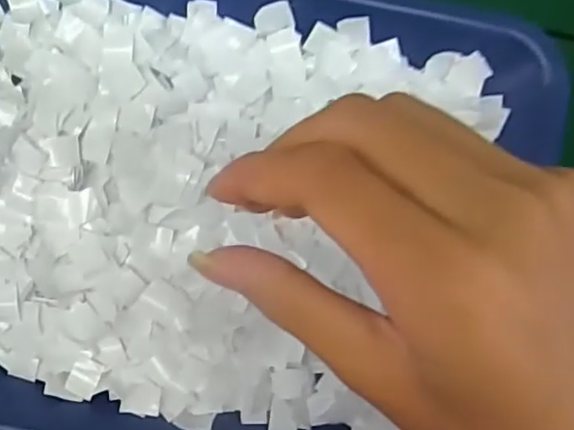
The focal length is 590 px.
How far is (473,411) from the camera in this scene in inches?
6.26

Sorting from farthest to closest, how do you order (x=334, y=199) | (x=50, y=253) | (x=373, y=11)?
1. (x=373, y=11)
2. (x=50, y=253)
3. (x=334, y=199)

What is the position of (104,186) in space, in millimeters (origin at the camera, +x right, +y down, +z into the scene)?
(-93, -15, 292)

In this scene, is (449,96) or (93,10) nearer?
(93,10)

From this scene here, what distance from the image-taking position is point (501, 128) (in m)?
0.340

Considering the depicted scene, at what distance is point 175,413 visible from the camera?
290mm

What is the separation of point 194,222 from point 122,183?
0.042 m

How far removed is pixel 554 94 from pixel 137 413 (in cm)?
26.0

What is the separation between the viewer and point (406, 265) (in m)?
0.144

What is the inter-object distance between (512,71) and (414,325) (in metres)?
0.229

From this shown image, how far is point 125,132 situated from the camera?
0.296 meters

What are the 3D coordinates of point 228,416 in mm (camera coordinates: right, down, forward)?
(-31, 106, 302)

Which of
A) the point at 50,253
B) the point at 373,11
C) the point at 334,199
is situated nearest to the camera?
the point at 334,199

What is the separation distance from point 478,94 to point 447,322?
228 millimetres

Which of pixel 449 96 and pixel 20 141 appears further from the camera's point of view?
pixel 449 96

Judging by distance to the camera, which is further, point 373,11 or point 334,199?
point 373,11

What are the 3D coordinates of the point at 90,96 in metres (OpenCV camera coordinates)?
(-0.102, -0.061, 0.298)

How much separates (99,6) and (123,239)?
123mm

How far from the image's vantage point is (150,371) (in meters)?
0.290

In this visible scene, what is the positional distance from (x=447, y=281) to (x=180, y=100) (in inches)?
7.85

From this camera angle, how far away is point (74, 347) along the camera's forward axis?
0.284 meters

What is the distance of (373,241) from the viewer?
0.484 feet

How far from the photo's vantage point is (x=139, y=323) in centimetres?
29.1
